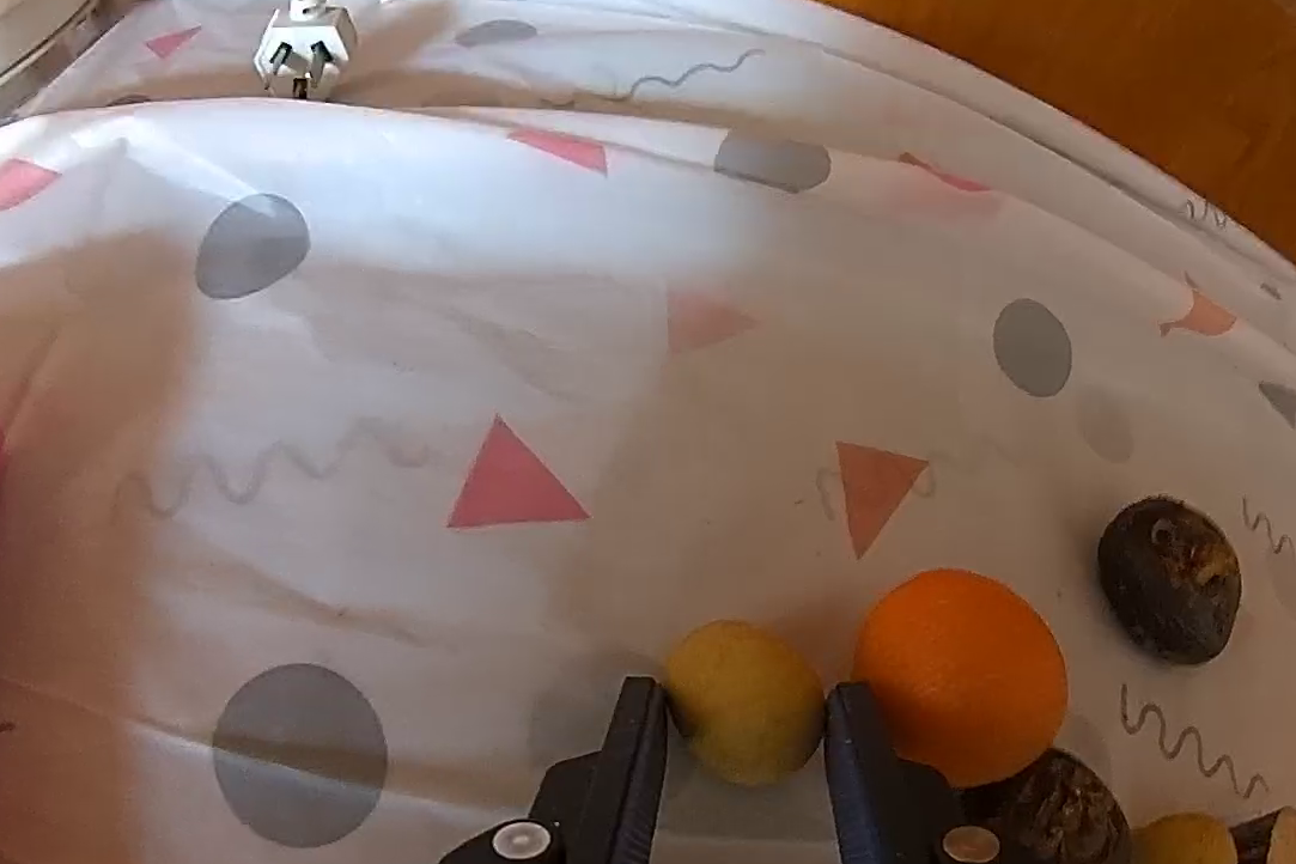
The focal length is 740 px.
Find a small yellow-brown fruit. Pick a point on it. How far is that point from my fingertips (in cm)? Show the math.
Where the fingertips would meet: pixel (739, 701), depth ≈ 13.1 cm
Small yellow-brown fruit: pixel (749, 704), depth ≈ 10.8 cm
Ahead = object depth − fingertip depth = 10.8 − 13.1 = -2.3 cm
Right of the fingertips ≈ 0.2 cm
Down from the fingertips ≈ -0.6 cm
Distance = √(ahead² + right² + down²) = √((-2.3)² + 0.2² + (-0.6)²) = 2.4 cm
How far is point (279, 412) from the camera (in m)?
0.125
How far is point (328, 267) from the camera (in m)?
0.143
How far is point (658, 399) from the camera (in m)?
0.157
